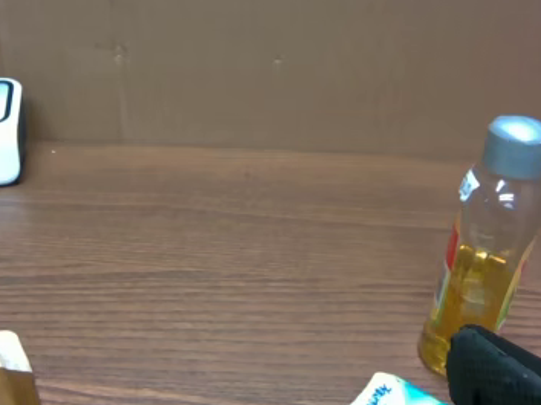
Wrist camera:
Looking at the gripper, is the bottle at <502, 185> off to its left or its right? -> right
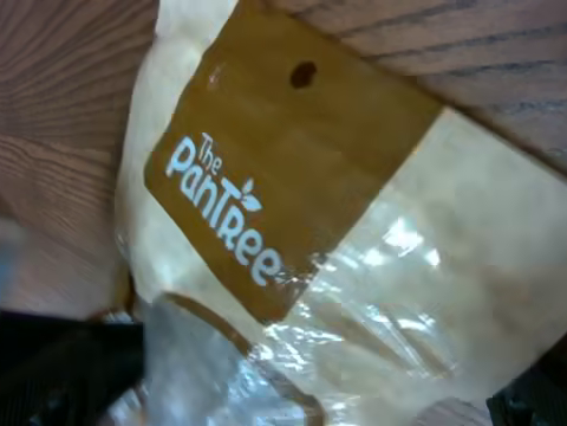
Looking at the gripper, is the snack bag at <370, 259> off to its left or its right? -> right
